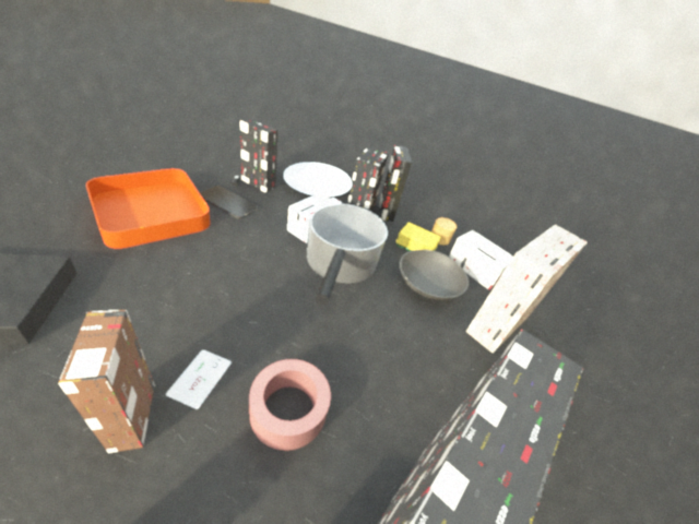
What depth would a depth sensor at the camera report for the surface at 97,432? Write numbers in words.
Forty centimetres.
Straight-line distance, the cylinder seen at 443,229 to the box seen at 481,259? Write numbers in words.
Thirteen centimetres.
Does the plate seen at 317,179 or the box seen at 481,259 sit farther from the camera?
The plate.
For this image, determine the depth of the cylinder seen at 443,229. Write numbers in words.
Eighty-nine centimetres.
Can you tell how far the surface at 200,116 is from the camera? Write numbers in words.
One hundred twenty-nine centimetres.
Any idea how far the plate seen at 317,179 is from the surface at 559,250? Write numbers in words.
Seventy centimetres.
